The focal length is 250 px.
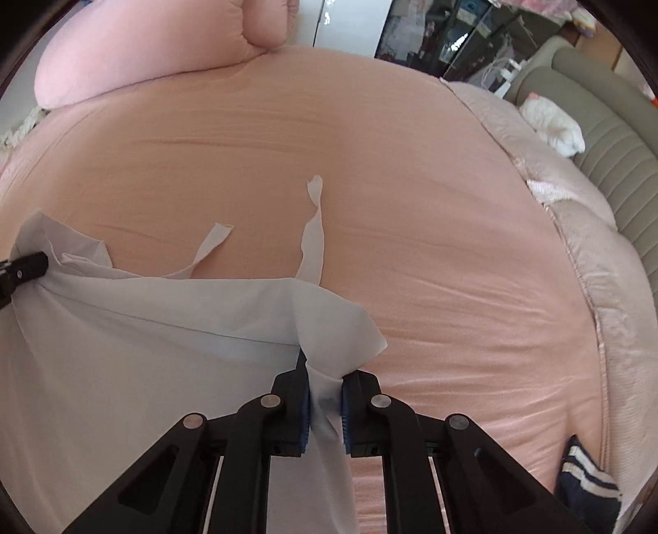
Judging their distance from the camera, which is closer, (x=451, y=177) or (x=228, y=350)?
(x=228, y=350)

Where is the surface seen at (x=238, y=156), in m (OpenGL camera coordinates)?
(-0.091, 0.129, -0.219)

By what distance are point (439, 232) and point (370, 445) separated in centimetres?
20.6

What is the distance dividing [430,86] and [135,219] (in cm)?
86.4

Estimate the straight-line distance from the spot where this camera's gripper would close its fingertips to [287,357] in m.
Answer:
0.026

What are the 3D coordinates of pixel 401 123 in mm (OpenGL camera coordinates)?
(114, 258, -331)

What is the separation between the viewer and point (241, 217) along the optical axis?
0.183 meters

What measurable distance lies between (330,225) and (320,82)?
1.284 feet

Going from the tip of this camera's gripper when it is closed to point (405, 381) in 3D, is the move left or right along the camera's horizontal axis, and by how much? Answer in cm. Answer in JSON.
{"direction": "right", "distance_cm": 4.7}

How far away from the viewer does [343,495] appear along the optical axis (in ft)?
0.361

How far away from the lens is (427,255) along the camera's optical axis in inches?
7.95

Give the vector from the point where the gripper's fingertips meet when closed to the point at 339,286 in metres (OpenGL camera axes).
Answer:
(0.005, 0.036, -0.042)

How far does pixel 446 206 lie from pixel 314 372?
9.23 inches

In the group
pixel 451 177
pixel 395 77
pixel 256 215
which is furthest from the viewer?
pixel 395 77

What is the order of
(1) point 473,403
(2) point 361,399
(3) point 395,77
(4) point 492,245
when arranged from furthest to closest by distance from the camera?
(3) point 395,77 > (4) point 492,245 > (1) point 473,403 > (2) point 361,399

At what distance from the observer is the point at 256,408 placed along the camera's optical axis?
0.224 ft

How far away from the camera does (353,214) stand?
0.675 ft

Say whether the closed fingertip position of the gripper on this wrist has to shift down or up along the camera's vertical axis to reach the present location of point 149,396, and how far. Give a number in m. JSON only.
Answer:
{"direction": "down", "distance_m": 0.027}

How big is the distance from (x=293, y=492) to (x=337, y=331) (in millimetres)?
101

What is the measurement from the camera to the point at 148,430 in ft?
0.323

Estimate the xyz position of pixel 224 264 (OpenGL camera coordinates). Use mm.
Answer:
(-72, 15, -162)

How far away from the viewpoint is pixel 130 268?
0.144 m

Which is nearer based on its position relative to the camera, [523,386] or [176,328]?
[176,328]

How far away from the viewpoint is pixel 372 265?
7.29 inches

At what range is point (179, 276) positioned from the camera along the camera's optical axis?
15.0 centimetres

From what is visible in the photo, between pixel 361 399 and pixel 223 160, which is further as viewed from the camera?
pixel 223 160

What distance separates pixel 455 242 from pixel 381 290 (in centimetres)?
10.5
